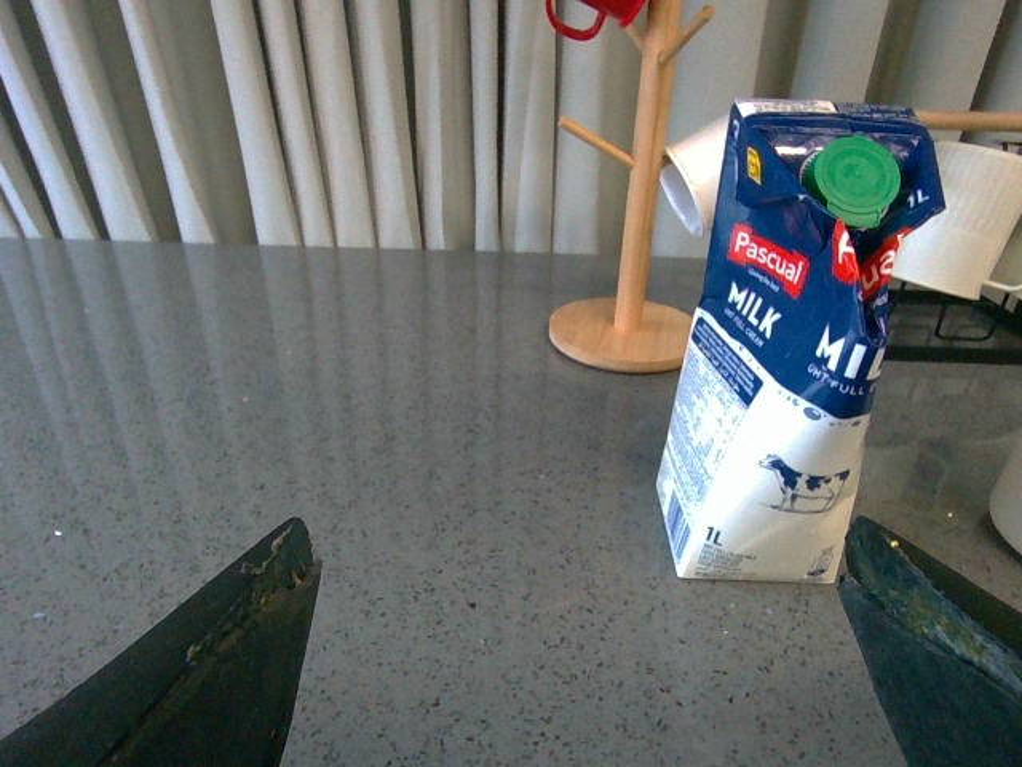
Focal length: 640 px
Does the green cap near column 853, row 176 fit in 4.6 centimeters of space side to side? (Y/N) Y
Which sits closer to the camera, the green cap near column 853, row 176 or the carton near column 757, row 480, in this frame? Closer: the green cap
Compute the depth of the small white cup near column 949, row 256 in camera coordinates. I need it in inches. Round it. It's 18 inches away.
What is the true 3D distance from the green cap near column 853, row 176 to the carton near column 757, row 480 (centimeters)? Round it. Just about 12 centimeters.
